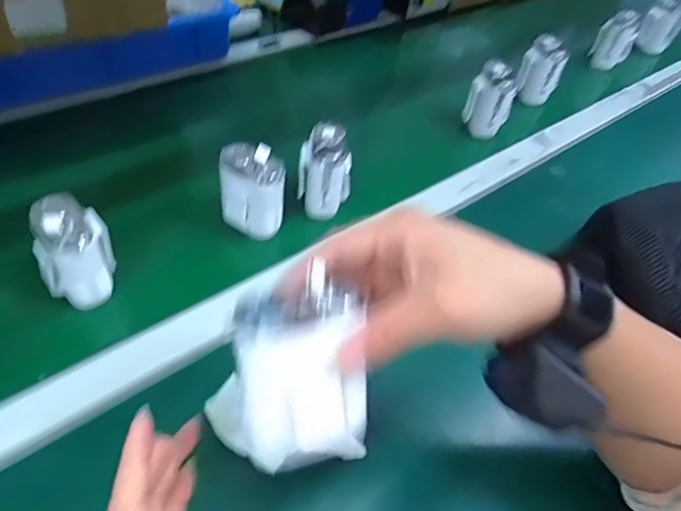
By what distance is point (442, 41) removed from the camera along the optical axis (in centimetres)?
110.1

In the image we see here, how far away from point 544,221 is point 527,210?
0.027 meters

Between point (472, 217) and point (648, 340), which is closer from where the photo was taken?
point (648, 340)

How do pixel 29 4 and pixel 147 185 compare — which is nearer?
pixel 29 4

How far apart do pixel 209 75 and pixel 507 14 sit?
0.768m

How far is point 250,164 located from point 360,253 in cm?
24.2

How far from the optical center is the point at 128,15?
0.847m

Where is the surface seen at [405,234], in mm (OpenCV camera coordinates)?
(32, -11, 238)

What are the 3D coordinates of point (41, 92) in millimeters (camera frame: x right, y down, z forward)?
(-432, -236, 634)

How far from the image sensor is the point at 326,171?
479mm

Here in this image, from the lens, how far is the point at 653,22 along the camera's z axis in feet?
3.300

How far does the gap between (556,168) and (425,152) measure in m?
0.208

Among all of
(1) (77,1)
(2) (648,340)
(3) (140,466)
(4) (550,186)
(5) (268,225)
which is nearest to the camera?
(3) (140,466)

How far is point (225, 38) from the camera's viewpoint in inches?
28.02

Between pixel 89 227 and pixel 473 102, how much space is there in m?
0.524

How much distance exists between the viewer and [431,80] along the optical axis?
3.818 ft

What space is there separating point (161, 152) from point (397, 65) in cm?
53.4

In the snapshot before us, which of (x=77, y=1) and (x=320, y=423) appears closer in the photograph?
(x=320, y=423)

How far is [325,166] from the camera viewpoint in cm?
47.8

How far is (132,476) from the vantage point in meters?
0.209

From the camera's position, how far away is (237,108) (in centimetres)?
88.0

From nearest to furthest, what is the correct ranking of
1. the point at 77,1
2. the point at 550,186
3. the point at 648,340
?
the point at 648,340
the point at 550,186
the point at 77,1

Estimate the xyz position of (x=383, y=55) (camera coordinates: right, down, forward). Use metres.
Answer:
(0.086, -0.413, 0.965)
